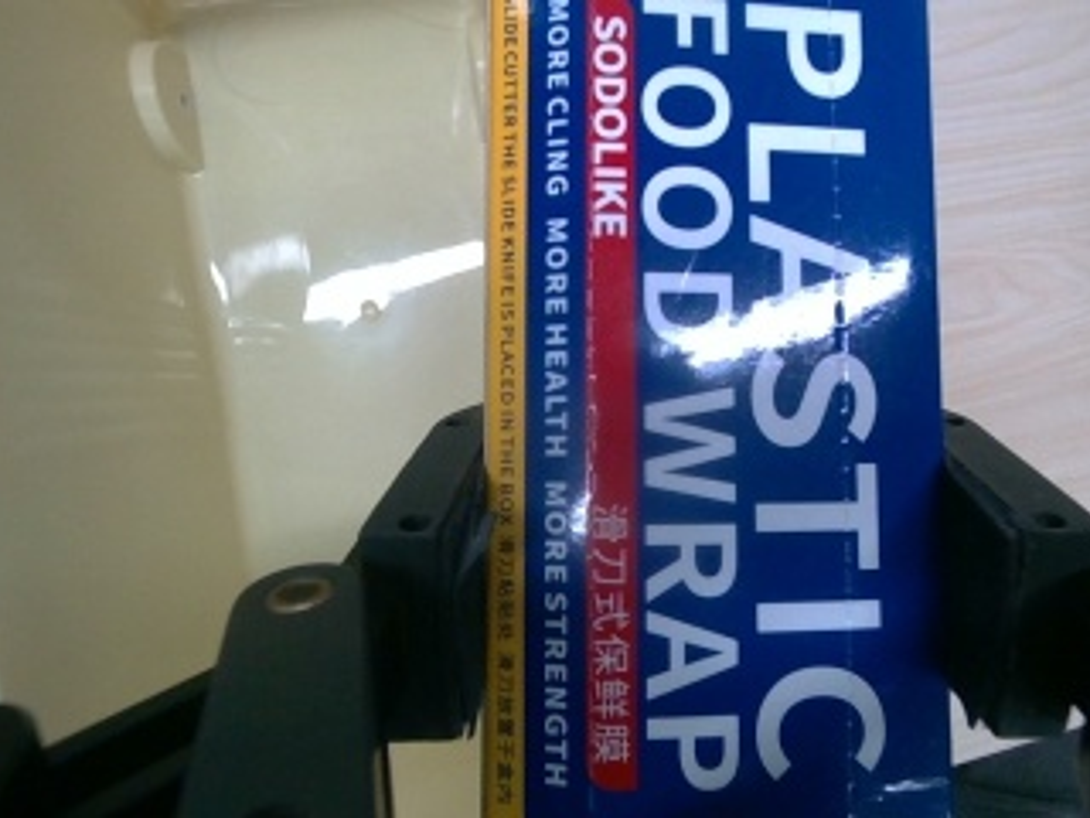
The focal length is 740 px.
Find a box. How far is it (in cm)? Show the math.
Position in the image: (713, 400)
Edges: (488, 409), (938, 409)
Size in the image = 938 - 488 = 450 px
Real size ~ 5.3 cm
Distance from the camera = focal length * real size / size in the image = 740 * 5.3 / 450 = 8.7 cm
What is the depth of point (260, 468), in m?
0.332
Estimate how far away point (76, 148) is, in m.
0.252
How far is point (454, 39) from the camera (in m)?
0.341
